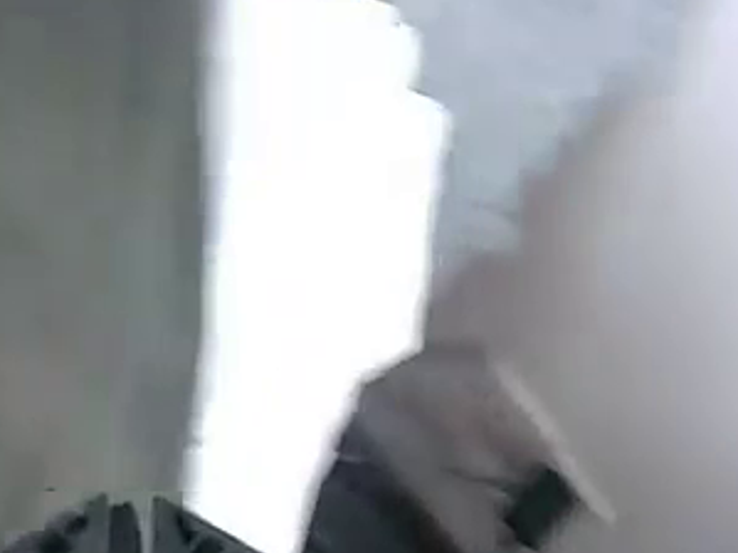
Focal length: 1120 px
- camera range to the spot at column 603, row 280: 0.77 m
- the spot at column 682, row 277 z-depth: 0.71 m
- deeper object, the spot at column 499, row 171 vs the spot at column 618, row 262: the spot at column 618, row 262
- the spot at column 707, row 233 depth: 0.67 m
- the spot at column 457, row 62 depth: 0.35 m
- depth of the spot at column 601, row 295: 0.78 m
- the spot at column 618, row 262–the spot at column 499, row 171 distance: 0.41 m
